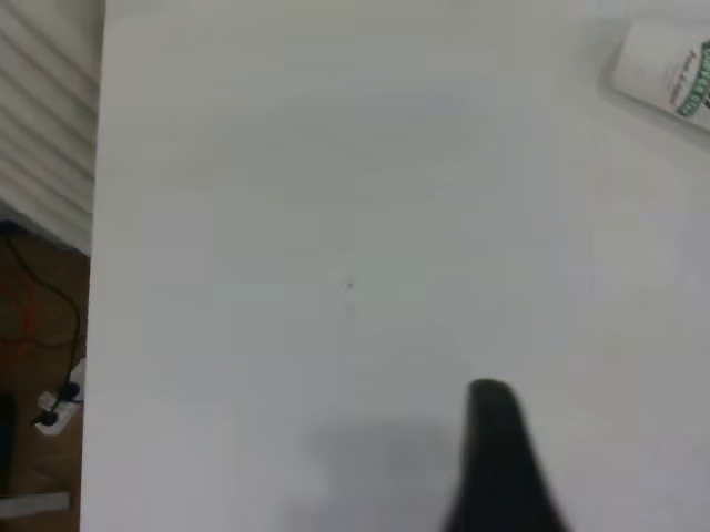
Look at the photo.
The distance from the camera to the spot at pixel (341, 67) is 23.2 inches.
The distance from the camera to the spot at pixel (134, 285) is 22.2 inches.
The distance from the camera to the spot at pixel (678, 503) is 18.3 inches.
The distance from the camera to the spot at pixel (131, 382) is 21.4 inches.
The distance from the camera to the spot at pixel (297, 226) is 21.9 inches.
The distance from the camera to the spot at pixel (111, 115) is 24.0 inches.
